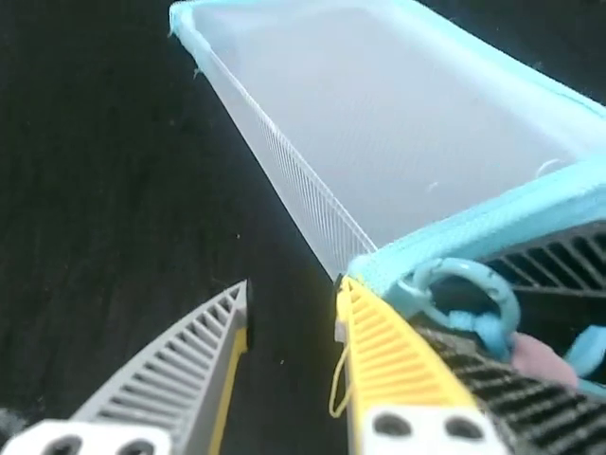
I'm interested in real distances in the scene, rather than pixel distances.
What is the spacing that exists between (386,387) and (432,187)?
16.3cm

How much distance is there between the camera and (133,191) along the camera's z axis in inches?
9.15

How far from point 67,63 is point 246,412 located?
0.821 feet

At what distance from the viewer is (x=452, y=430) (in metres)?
0.068

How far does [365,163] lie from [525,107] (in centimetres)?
11.3

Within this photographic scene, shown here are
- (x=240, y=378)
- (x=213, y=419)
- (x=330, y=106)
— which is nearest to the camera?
(x=213, y=419)

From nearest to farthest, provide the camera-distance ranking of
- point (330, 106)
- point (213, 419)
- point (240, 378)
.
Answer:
1. point (213, 419)
2. point (240, 378)
3. point (330, 106)

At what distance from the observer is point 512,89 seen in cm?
26.9

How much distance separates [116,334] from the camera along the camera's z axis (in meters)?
0.194

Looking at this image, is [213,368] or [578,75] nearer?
[213,368]

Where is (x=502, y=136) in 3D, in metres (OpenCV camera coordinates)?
(0.123, -0.050, 0.253)

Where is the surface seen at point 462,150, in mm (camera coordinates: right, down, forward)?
(96, -41, 244)

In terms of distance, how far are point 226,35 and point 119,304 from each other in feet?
0.638

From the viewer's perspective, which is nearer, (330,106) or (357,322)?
(357,322)

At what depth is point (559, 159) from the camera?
0.242 meters

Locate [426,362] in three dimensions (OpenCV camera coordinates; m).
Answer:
(0.027, 0.028, 0.086)

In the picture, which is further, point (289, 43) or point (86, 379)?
point (289, 43)

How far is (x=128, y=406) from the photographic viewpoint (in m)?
0.082

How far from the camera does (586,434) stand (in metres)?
0.075

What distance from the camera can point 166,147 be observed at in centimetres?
24.8

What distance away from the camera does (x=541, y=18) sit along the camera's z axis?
0.985 ft

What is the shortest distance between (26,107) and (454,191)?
25.8cm

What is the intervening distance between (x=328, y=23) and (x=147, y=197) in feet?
0.600
